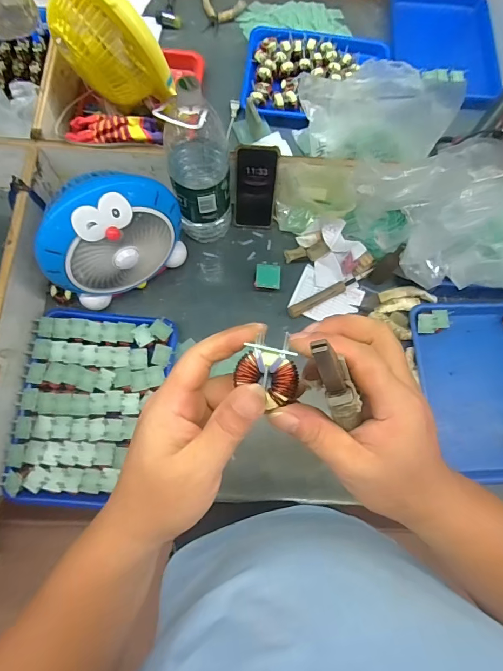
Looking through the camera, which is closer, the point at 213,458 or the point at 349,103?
the point at 213,458

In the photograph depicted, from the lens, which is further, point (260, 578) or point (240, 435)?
point (260, 578)

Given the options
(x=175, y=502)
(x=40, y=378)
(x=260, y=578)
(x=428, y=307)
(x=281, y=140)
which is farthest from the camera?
(x=281, y=140)

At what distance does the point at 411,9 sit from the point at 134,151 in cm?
84.3

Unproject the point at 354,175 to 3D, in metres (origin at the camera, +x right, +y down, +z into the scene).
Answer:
(0.175, -0.271, 0.669)

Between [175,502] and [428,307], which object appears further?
[428,307]

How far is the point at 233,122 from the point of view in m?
0.904

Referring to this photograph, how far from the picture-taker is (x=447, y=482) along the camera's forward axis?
10.25 inches

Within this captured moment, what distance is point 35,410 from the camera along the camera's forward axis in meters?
0.677

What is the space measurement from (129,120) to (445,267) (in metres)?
0.653

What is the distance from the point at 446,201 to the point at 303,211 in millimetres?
287

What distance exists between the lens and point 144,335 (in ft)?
2.346

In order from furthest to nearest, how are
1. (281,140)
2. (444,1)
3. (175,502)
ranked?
(444,1) → (281,140) → (175,502)

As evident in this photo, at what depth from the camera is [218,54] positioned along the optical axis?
942mm

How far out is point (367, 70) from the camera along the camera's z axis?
0.704 meters

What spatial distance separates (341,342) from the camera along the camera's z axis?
0.247 meters

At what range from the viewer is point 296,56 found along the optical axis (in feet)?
3.032

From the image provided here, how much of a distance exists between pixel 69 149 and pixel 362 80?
0.544m

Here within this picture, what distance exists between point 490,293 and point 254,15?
0.883 m

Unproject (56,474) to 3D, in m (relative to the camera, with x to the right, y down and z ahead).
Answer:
(-0.319, 0.227, 0.650)

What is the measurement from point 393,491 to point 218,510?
468 millimetres

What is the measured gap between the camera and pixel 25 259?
703mm

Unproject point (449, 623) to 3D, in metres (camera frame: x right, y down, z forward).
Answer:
(0.125, 0.182, 0.248)
